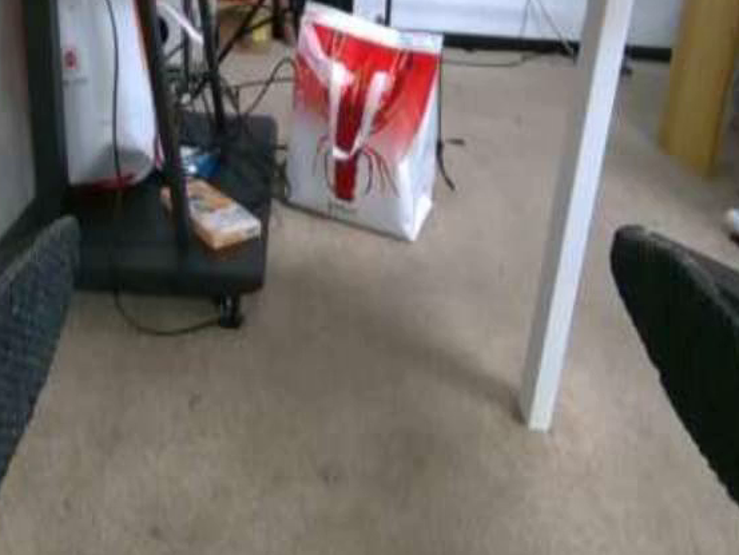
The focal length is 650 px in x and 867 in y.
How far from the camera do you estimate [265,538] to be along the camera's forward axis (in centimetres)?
70.6

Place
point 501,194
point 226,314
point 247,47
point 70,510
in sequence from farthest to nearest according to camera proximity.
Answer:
point 247,47
point 501,194
point 226,314
point 70,510

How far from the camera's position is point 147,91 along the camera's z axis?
1.055 metres

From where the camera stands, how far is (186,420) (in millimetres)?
835

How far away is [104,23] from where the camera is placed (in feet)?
3.254

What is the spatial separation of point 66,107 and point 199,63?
1.285 ft

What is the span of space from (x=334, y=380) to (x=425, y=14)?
2.217 meters

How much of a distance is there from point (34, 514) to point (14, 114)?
1.766 feet

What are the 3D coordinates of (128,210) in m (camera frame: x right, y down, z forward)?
(-0.419, -0.086, 1.095)

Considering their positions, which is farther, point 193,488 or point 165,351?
point 165,351

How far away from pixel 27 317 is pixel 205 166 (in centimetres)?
119.6

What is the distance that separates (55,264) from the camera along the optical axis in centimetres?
10.4

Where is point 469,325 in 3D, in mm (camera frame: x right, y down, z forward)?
(161, 58, 1105)

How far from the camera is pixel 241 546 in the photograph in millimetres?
695

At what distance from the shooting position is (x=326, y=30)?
1.282m

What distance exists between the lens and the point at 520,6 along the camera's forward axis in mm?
2940

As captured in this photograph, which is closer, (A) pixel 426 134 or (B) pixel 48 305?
(B) pixel 48 305

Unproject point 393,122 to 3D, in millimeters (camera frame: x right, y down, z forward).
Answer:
(45, -223, 1249)

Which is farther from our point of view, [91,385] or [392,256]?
[392,256]

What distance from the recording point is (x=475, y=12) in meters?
2.929

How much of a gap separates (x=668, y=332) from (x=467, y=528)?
672 mm

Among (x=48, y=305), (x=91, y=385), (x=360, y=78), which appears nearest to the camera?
(x=48, y=305)

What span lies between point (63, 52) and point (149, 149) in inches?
7.26
